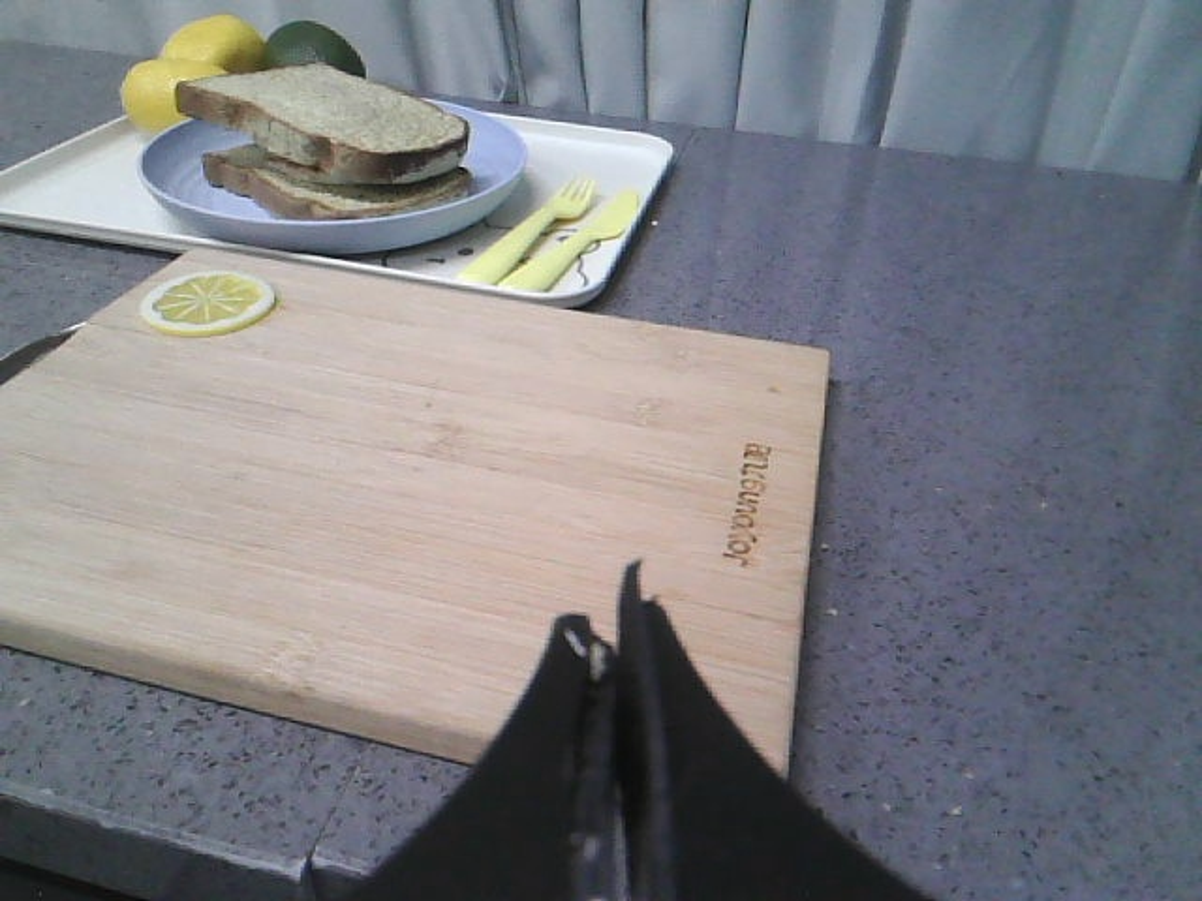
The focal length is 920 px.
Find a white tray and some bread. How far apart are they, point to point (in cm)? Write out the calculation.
White tray: pixel (77, 188), depth ≈ 58.2 cm
Bread: pixel (357, 130), depth ≈ 52.0 cm
Difference in the image plane ≈ 19.0 cm
Depth difference = 58.2 − 52.0 = 6.2 cm
Distance = √(difference in the image plane² + depth difference²) = √(19.0² + 6.2²) = 20.0 cm
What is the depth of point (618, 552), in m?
0.314
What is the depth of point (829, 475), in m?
0.382
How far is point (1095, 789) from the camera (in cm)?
26.8
